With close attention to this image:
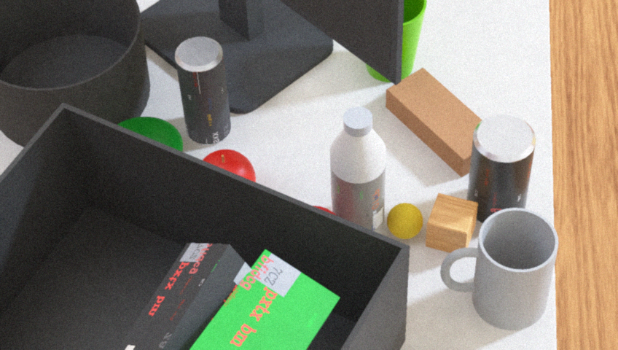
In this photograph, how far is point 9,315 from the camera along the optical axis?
4.770ft

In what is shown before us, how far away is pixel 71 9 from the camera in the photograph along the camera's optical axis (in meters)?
1.68

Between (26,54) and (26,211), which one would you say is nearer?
(26,211)

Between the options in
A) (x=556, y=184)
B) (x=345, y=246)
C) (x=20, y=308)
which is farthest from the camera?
(x=556, y=184)

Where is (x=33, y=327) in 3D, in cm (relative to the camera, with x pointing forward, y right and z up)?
(144.4, -29.1, -16.1)

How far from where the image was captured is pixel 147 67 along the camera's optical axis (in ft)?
5.34

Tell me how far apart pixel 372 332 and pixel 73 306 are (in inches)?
14.12

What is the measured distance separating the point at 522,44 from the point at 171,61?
0.43m

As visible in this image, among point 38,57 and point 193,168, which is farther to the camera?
point 38,57

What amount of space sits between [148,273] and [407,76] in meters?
0.41

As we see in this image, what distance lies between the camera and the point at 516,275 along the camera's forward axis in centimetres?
134.8

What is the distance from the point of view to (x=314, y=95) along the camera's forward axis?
1639 millimetres

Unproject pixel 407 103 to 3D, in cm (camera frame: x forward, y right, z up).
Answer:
(158.3, 11.4, 8.3)

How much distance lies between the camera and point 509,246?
144.1 cm

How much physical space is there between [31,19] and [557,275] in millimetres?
1125

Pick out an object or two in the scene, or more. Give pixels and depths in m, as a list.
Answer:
- mug [505, 286]: 1.367 m
- can [203, 90]: 1.516 m

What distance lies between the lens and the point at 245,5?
1638 mm

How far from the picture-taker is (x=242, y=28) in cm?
167.8
